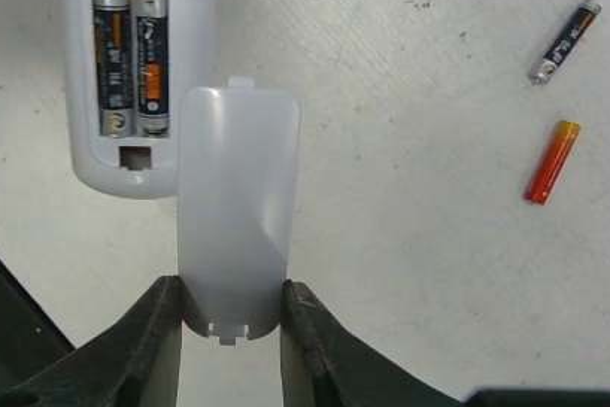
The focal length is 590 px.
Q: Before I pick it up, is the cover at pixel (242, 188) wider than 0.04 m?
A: no
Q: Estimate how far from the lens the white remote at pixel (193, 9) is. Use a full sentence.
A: The distance between the lens and the white remote at pixel (193, 9) is 6.4 in.
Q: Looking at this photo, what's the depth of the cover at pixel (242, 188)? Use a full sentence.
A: The range from the camera to the cover at pixel (242, 188) is 5.4 in.
